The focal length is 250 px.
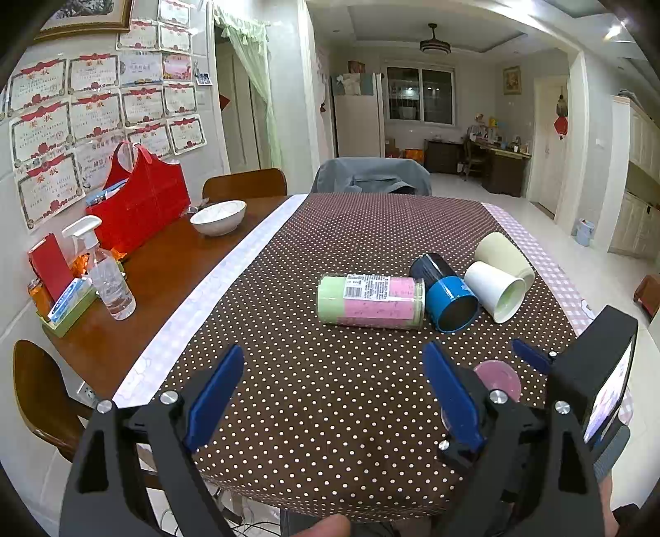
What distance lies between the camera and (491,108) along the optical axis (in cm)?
342.6

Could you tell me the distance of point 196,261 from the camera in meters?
0.535

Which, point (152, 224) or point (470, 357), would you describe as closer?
point (470, 357)

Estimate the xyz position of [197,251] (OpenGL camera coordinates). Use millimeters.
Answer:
(-342, 65, -582)

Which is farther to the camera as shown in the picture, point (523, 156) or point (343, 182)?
point (523, 156)

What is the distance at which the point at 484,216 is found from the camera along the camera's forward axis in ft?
2.085

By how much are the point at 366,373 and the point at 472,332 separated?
0.164 m

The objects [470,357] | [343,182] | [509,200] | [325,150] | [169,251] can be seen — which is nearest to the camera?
[470,357]

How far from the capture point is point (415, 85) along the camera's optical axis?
3.644 metres

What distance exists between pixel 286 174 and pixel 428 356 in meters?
2.555

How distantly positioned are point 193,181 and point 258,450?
139.4cm

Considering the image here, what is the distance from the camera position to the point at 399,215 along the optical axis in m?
0.654

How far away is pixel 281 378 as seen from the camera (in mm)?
277

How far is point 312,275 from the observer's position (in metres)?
0.452

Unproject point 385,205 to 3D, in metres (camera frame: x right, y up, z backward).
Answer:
(0.157, 0.209, -0.715)

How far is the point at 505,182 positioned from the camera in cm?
305.8

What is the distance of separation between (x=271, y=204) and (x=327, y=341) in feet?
2.062

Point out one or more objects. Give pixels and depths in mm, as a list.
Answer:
- pink cup (497,378): 174 mm
